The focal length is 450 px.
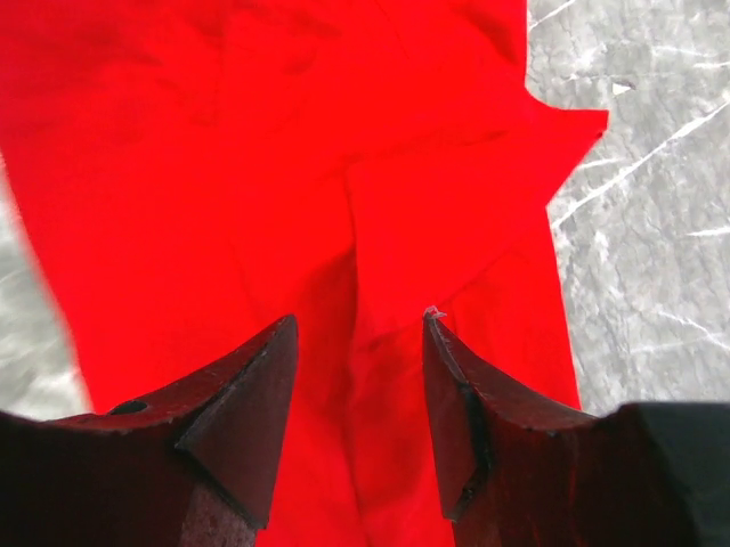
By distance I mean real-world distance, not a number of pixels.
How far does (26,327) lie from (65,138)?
0.084 m

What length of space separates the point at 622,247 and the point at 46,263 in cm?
30.0

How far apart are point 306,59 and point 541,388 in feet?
0.708

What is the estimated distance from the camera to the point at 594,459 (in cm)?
3.9

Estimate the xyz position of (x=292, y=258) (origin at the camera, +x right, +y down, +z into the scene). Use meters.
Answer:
(-0.037, -0.006, 0.207)

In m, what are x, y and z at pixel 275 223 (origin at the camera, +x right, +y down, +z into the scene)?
(-0.044, -0.021, 0.202)

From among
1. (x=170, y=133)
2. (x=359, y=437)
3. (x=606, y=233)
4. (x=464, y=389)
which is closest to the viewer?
(x=464, y=389)

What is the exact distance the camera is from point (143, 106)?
180 mm

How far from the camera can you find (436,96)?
8.14 inches

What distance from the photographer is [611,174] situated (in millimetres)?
261

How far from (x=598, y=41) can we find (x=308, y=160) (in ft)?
0.572

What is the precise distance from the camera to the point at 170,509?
63 millimetres

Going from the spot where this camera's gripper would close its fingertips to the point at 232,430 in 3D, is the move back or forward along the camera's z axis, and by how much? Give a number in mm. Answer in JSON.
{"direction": "back", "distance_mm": 66}

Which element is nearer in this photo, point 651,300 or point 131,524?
point 131,524

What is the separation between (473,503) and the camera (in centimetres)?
7.3

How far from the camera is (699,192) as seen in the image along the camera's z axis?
28.1 centimetres

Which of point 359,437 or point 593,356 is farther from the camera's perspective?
point 593,356

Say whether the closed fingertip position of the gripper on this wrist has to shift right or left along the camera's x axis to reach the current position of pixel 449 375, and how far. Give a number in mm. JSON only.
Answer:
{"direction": "right", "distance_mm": 21}

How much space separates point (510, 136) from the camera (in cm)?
21.8

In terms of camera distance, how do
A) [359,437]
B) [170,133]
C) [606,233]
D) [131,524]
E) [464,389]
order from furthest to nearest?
[606,233], [359,437], [170,133], [464,389], [131,524]

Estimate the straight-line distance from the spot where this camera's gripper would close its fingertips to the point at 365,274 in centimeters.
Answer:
6.3

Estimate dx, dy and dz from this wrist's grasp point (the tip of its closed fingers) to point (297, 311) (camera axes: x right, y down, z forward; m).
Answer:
(-0.031, 0.001, 0.062)

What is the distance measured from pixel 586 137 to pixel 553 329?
0.350ft

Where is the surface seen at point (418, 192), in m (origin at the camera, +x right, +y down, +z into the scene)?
(0.021, -0.038, 0.213)

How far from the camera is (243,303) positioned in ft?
0.673

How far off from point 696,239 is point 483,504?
297 millimetres
